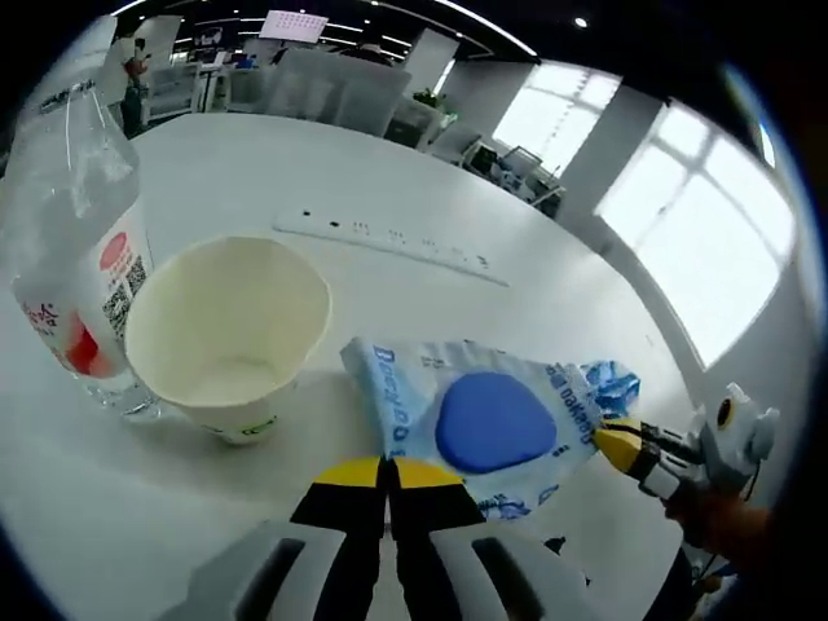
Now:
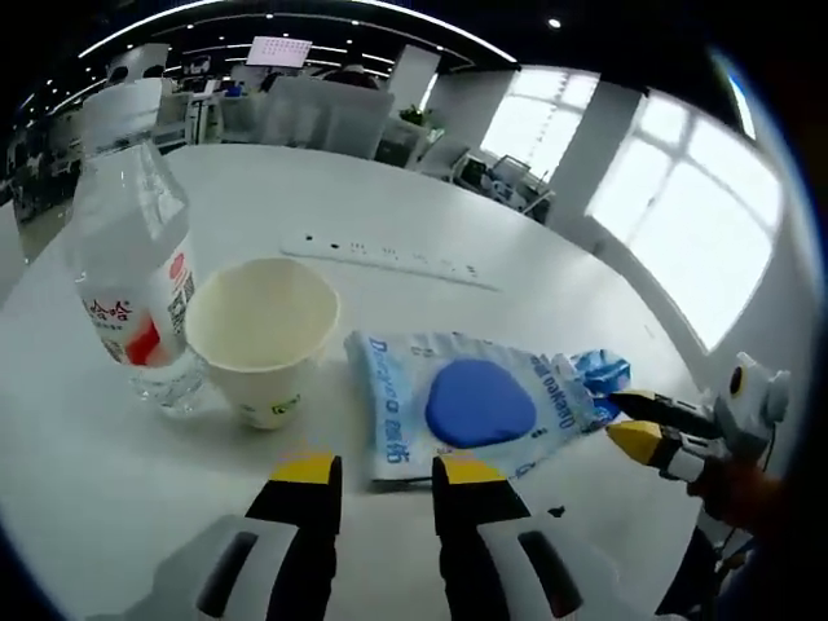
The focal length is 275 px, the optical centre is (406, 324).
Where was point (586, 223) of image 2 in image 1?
[595, 222]
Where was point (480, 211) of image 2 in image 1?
[490, 199]
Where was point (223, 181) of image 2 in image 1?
[221, 151]
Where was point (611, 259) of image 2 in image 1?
[617, 262]
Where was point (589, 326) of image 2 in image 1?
[602, 335]
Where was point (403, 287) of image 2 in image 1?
[412, 279]
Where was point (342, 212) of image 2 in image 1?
[347, 189]
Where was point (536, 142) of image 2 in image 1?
[549, 137]
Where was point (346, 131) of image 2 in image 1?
[357, 107]
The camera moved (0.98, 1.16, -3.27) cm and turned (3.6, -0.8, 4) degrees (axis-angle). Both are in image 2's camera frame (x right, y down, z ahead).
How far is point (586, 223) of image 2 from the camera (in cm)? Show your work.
In image 1: (595, 222)
Lens distortion: too large to triangulate
Depth by eye ≈ 203.0 cm
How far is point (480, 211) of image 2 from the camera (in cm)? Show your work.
In image 1: (490, 199)
Lens distortion: too large to triangulate
Depth by eye ≈ 51.1 cm
